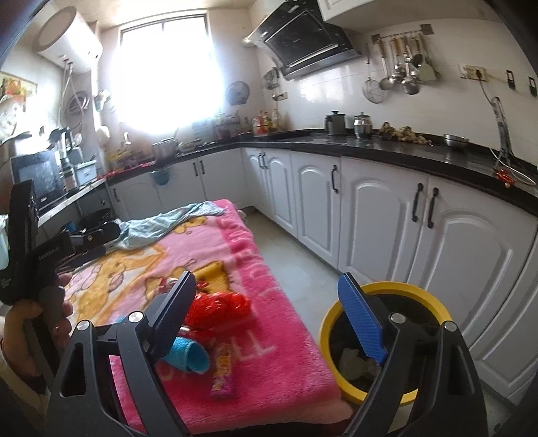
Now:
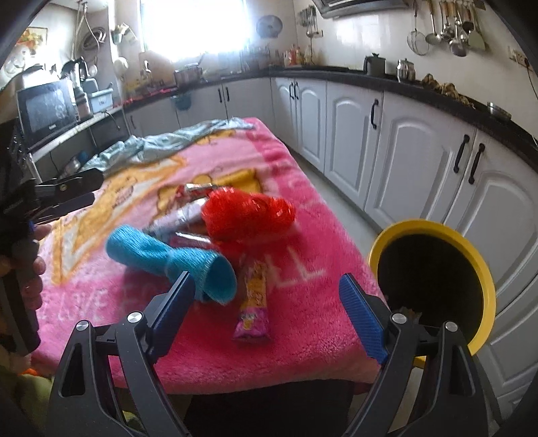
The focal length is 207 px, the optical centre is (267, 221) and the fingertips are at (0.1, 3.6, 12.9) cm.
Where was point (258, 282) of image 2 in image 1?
[225, 358]
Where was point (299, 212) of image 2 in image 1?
[257, 300]
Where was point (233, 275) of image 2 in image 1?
[206, 355]
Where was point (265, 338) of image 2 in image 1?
[231, 395]
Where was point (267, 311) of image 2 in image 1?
[231, 378]
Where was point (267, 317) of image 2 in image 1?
[231, 381]
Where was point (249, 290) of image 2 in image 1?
[219, 364]
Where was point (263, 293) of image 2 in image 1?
[229, 365]
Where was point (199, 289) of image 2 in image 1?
[184, 364]
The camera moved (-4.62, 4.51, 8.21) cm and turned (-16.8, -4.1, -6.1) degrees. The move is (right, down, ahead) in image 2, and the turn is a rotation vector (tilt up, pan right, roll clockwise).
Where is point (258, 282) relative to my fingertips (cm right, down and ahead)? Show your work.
Same point in image 1: (225, 358)
Lens distortion: too large to triangulate
Estimated depth ≈ 20.0 cm
Right of the camera ≈ -0.9 cm
Down from the camera ≈ 6.1 cm
From the fingertips = (right, down, depth) - fingertips = (-0.9, 6.1, 20.0) - (0.1, 3.6, 12.9) = (-1.0, 2.5, 7.1) cm
Is that point where the fingertips would close? no
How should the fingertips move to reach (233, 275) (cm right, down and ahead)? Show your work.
Same point in image 1: (206, 355)
Lens distortion: too large to triangulate
Estimated depth ≈ 18.9 cm
Right of the camera ≈ -3.2 cm
Down from the camera ≈ 5.1 cm
From the fingertips = (right, down, depth) - fingertips = (-3.2, 5.1, 18.9) - (0.1, 3.6, 12.9) = (-3.3, 1.5, 6.0) cm
Is that point where the fingertips would close? no
